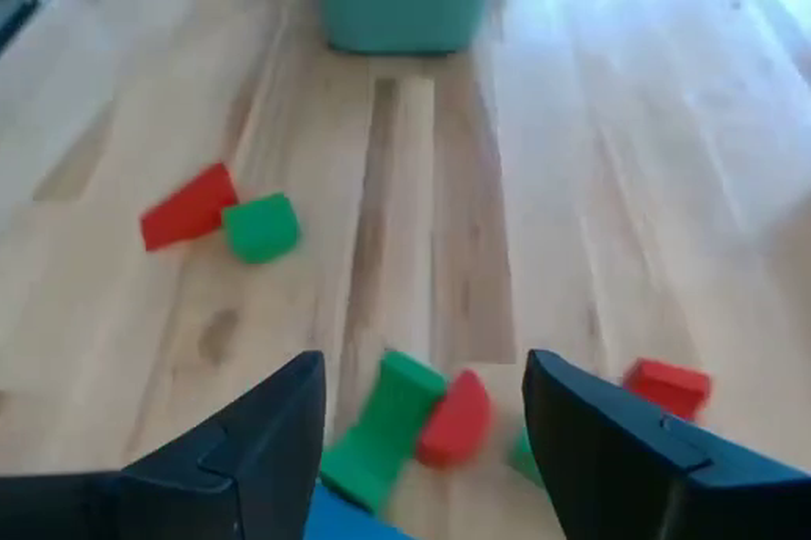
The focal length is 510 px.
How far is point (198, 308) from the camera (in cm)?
27.7
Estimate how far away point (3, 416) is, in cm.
24.7
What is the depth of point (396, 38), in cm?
38.3
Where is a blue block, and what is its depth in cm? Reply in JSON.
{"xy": [349, 539], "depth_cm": 20.1}
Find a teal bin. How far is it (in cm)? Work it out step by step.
Position in the image: (374, 25)
Edges: (325, 27), (477, 27)
Size in the image = 477 - 325 = 152 px
Actual size ~ 11.5 cm
Depth = focal length * actual size / size in the image = 510 * 11.5 / 152 = 38.6 cm
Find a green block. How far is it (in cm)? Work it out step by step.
Position in the image: (258, 220)
Edges: (228, 239), (296, 220)
Size in the image = sqrt((296 - 228)**2 + (239 - 220)**2) = 71 px
Actual size ~ 3.8 cm
Depth = focal length * actual size / size in the image = 510 * 3.8 / 71 = 27.3 cm
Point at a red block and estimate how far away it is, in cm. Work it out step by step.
Position in the image: (181, 218)
Edges: (145, 246), (230, 184)
Size in the image = sqrt((230 - 145)**2 + (246 - 184)**2) = 105 px
Actual size ~ 6.4 cm
Depth = focal length * actual size / size in the image = 510 * 6.4 / 105 = 31.1 cm
